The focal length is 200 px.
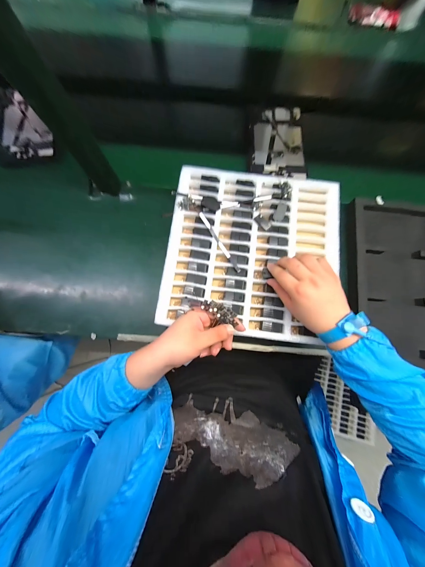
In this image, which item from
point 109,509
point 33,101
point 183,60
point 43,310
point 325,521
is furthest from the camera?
point 183,60

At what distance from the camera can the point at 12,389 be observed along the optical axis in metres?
0.562

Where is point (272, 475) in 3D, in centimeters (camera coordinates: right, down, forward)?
(7.0, 22.4, 22.8)

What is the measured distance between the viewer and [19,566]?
14.5cm

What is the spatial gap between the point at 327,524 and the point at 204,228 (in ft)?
1.411

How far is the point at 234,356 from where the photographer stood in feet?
1.428

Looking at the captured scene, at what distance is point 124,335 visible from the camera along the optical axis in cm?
44.1

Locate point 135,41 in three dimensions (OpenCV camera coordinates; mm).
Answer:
(-290, -909, 734)

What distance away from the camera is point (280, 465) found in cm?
24.0

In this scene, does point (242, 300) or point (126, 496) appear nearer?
point (126, 496)

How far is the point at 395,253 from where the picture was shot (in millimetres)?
513

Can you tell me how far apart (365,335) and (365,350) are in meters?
0.021

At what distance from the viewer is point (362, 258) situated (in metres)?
0.449

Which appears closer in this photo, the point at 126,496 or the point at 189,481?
the point at 126,496

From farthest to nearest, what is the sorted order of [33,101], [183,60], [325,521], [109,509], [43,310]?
1. [183,60]
2. [43,310]
3. [33,101]
4. [325,521]
5. [109,509]

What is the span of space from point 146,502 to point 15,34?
0.550 m

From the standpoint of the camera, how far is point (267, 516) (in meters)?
0.192

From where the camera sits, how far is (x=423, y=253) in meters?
0.489

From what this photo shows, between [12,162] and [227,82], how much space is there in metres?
0.973

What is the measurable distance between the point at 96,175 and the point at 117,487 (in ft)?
1.752

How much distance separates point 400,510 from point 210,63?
4.645 ft

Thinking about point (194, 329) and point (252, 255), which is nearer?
point (194, 329)

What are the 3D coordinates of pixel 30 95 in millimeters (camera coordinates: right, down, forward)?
(-272, -281, 293)
